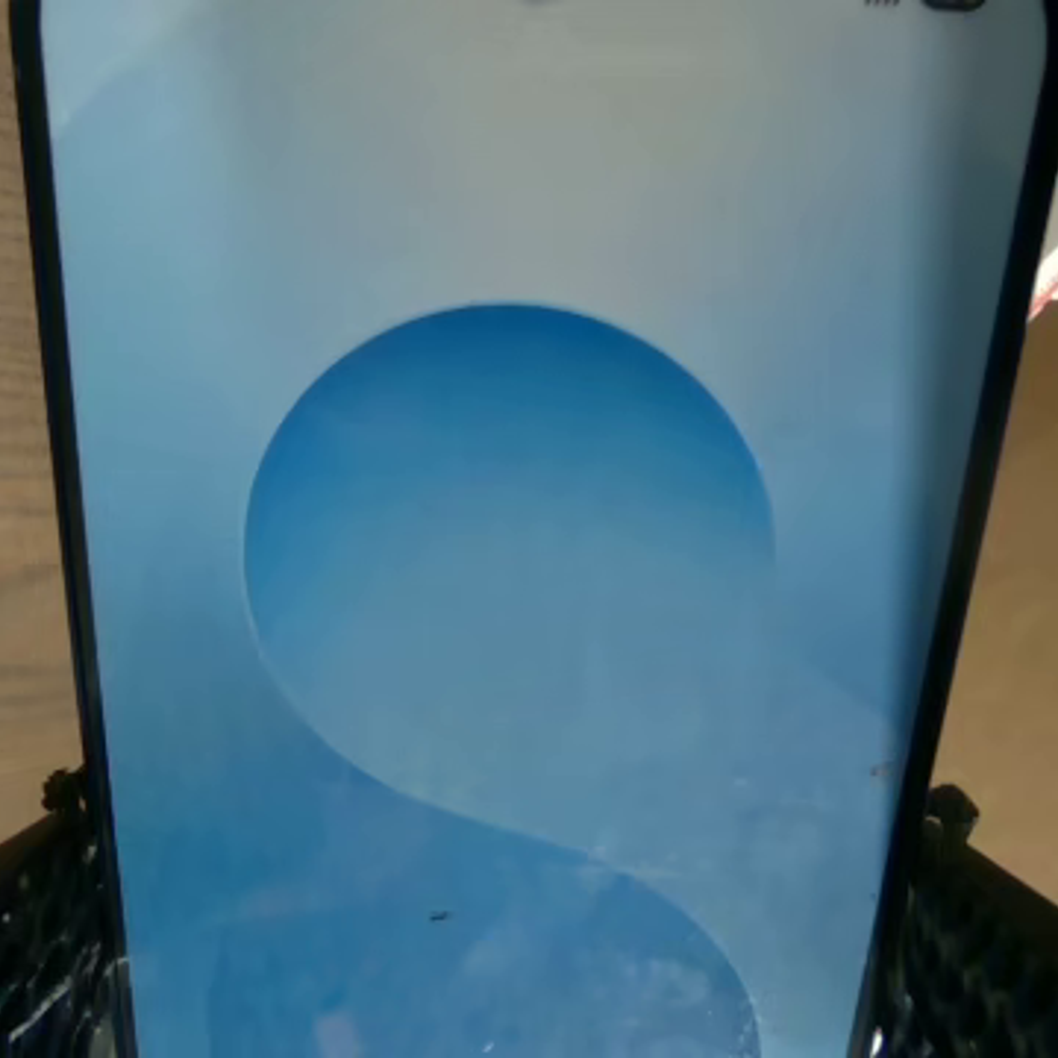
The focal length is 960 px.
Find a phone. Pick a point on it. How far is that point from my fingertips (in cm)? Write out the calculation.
Where the fingertips would meet: pixel (491, 868), depth ~ 9.5 cm
Phone: pixel (536, 280), depth ~ 7.1 cm
Forward = object depth - fingertip depth = 7.1 - 9.5 = -2.4 cm
Right of the fingertips ~ 0.4 cm
Down from the fingertips ~ -5.2 cm
Total distance = sqrt(forward**2 + right**2 + down**2) = sqrt((-2.4)**2 + 0.4**2 + (-5.2)**2) = 5.7 cm
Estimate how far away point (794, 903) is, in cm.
8.6
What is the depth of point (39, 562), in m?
0.246
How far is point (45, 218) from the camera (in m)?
0.070
